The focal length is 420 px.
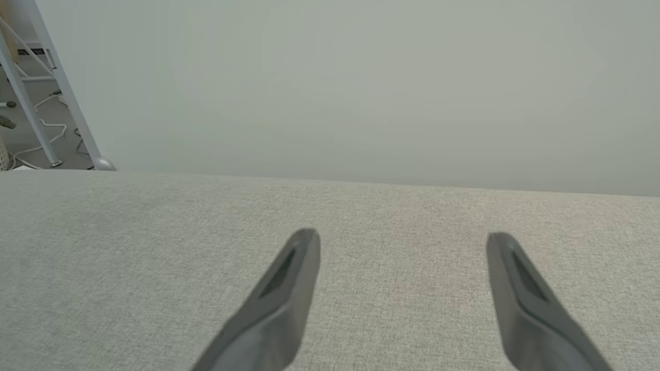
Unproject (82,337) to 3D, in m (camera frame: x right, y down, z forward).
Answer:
(-0.171, 0.106, 0.310)

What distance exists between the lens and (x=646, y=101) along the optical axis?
0.507 metres

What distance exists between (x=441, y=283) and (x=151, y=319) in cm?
21.2

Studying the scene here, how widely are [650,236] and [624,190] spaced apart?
0.924ft

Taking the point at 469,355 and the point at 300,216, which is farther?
the point at 300,216

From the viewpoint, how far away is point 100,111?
2.744ft

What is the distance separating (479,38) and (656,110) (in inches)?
10.09

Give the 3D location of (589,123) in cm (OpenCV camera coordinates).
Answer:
(36.0, -8.8, 54.7)

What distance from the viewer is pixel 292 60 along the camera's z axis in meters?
0.649

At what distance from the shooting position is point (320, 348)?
0.901ft

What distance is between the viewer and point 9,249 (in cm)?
41.7

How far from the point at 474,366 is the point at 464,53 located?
1.424ft

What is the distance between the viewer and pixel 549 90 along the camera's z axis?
21.42 inches

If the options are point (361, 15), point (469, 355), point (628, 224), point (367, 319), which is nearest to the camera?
point (469, 355)

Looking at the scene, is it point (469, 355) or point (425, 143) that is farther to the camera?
point (425, 143)

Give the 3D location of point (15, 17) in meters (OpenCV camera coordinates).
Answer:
(-1.778, -0.955, 2.629)

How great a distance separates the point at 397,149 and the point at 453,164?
0.091 meters

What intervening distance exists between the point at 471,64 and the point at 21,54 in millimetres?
3110

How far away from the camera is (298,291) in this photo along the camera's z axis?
0.092 metres

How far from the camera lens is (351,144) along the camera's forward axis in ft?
2.264

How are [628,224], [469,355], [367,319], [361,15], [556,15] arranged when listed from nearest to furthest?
[469,355]
[367,319]
[628,224]
[556,15]
[361,15]

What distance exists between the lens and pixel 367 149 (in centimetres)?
68.5

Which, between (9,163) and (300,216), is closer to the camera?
(300,216)
